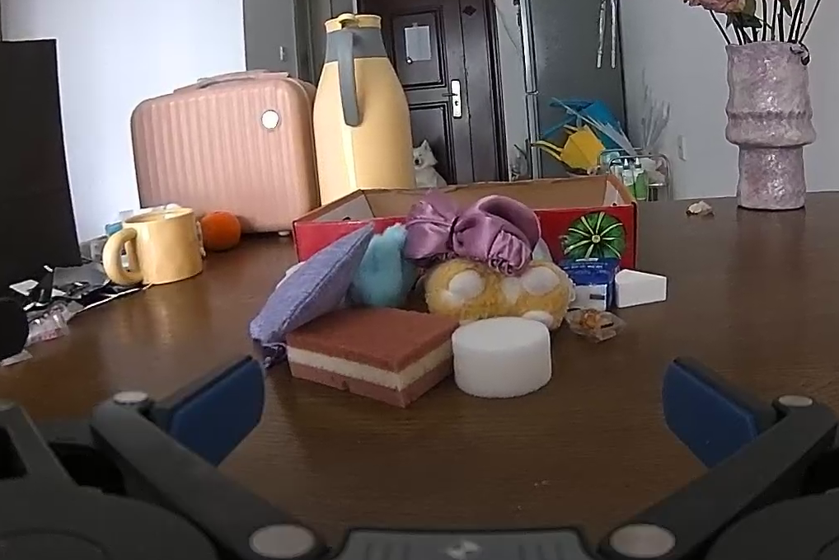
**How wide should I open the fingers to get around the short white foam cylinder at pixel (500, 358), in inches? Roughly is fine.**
It measures about 2 inches.

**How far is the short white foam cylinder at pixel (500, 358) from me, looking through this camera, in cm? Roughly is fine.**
About 33 centimeters.

